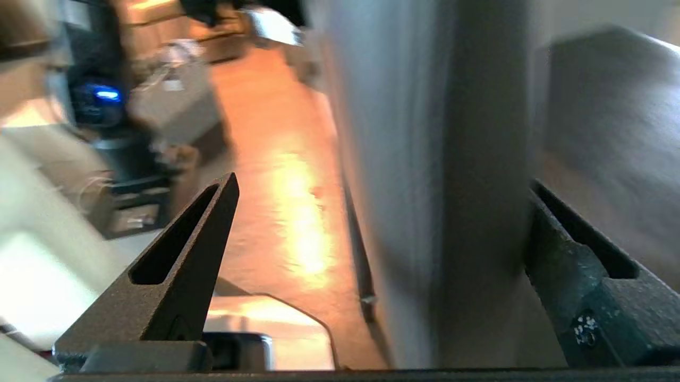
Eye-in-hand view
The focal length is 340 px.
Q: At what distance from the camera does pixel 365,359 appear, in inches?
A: 28.0 inches
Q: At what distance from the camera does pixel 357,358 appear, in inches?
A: 28.1 inches
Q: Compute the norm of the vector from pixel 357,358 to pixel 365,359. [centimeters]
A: 1.7 centimeters
